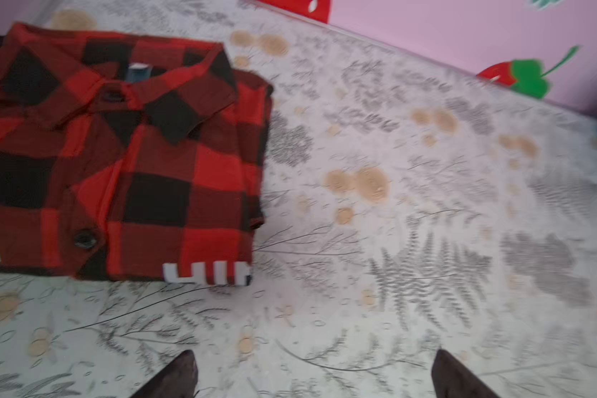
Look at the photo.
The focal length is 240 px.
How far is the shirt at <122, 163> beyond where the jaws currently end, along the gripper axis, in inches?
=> Roughly 4.5 inches.
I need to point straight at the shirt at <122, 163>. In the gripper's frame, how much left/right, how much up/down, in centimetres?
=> You'd move 14.1 centimetres to the left and 4.5 centimetres up.
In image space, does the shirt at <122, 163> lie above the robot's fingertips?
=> Yes.
